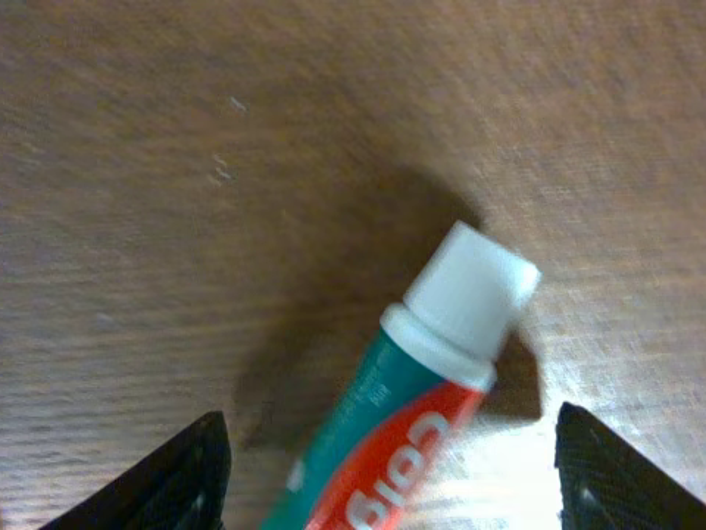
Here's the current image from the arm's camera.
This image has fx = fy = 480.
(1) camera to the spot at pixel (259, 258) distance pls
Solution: 9.5 cm
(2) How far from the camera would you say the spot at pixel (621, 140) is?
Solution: 9.3 cm
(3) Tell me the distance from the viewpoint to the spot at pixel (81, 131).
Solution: 9.1 cm
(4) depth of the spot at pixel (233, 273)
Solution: 9.6 cm
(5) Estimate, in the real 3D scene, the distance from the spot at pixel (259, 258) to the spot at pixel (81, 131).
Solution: 4.0 cm
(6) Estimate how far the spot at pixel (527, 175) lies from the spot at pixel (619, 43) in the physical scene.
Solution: 3.1 cm
